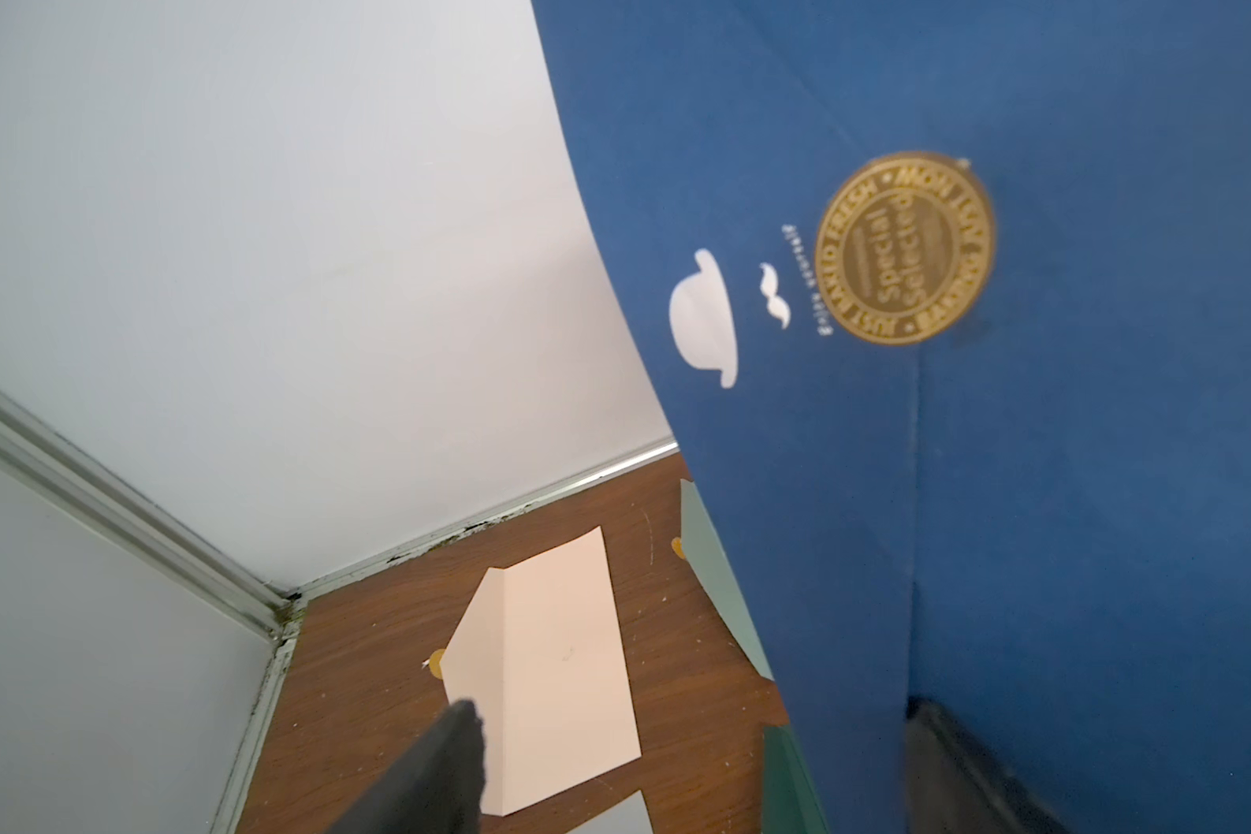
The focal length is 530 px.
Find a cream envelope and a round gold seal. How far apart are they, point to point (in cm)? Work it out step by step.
Cream envelope: at (533, 657), depth ≈ 46.7 cm
Round gold seal: at (906, 227), depth ≈ 7.4 cm
Gap across the image ≈ 28.3 cm
Depth gap = 46.7 - 7.4 = 39.3 cm
Distance = √(gap across the image² + depth gap²) = √(28.3² + 39.3²) = 48.4 cm
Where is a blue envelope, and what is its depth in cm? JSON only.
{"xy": [1226, 181], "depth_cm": 5.8}
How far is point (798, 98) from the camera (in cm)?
8.1
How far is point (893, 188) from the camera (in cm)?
7.4
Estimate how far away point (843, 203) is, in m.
0.079
